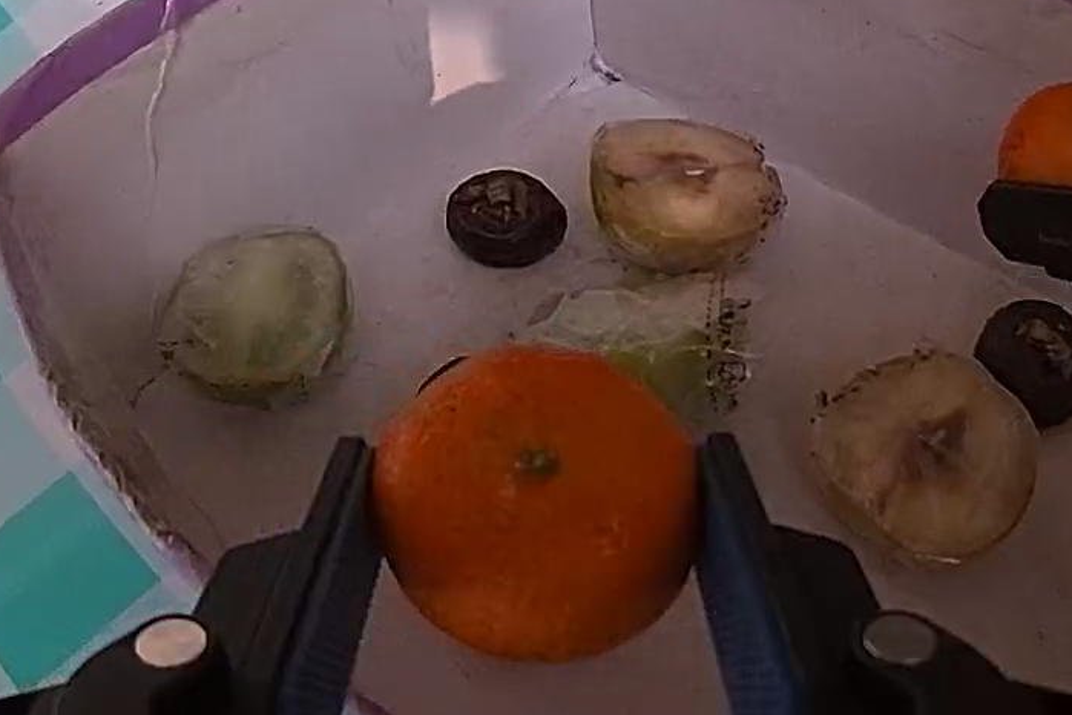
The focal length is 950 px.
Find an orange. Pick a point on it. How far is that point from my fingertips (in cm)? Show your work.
Where the fingertips would meet: pixel (537, 478), depth ~ 13.1 cm
Orange: pixel (531, 485), depth ~ 10.2 cm
Forward = object depth - fingertip depth = 10.2 - 13.1 = -2.9 cm
Right of the fingertips ~ -0.1 cm
Down from the fingertips ~ -0.7 cm
Total distance = sqrt(forward**2 + right**2 + down**2) = sqrt((-2.9)**2 + (-0.1)**2 + (-0.7)**2) = 3.0 cm
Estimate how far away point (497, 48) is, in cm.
35.7
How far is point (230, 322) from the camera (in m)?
0.267
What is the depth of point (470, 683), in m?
0.216
